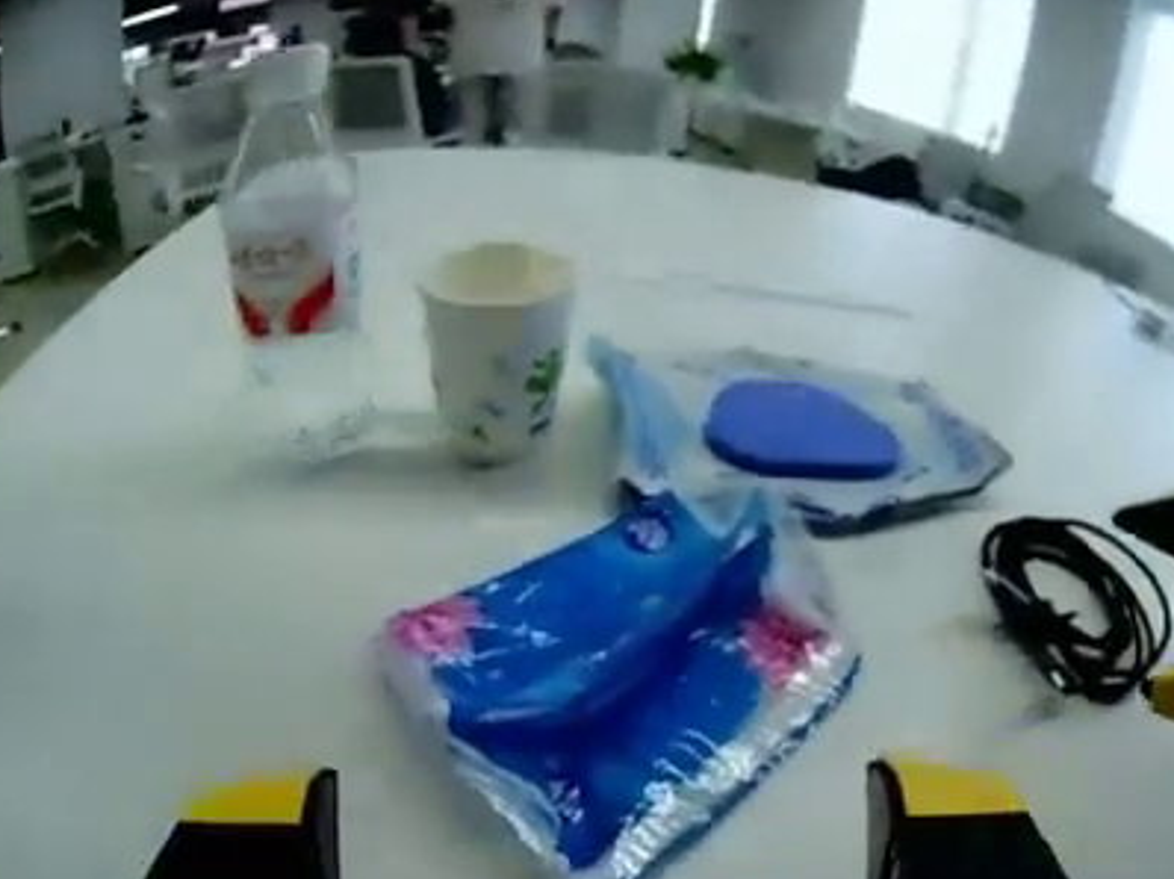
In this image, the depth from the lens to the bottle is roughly 18.9 cm.
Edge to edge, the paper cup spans 5.4 cm.
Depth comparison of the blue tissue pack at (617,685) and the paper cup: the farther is the paper cup.
